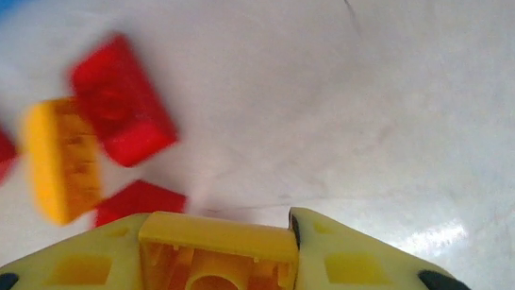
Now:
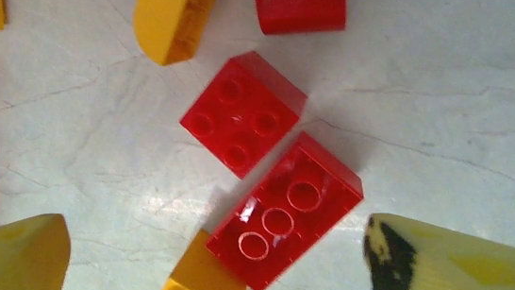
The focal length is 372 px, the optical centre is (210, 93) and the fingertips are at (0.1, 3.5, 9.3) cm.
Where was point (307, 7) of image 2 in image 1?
[140, 140]
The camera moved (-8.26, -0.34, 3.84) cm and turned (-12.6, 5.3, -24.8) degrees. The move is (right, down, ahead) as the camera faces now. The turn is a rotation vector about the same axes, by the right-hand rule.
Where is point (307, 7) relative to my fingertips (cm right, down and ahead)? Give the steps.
Match in image 1: (140, 140)
Lens distortion: small
Corrected for the turn = (140, 140) rotated by (12.6, -5.3, 24.8) degrees = (108, 18)
Shift in x = 108 - 307 = -199 px
Pixels from centre = 108 - 210 = -102 px
Depth = (focal length * move right - pixels from centre * move ahead) / shift = (372 * (-8.26) - (-102) * 3.84) / (-199) = (-3072.72 - (-391.68)) / (-199) = -2681.04 / (-199) = 13.5 cm
Right of the camera = (x - centre x) * depth / focal length = (307 - 210) * 13.5 / 372 = 3.5 cm
Down from the camera = (y - centre y) * depth / focal length = (7 - 93) * 13.5 / 372 = -3.1 cm
From the fingertips = (right, down, depth) - fingertips = (3.5, -3.1, 13.5) - (0.1, 3.5, 9.3) = (3.4, -6.6, 4.2) cm
Between the fingers? no
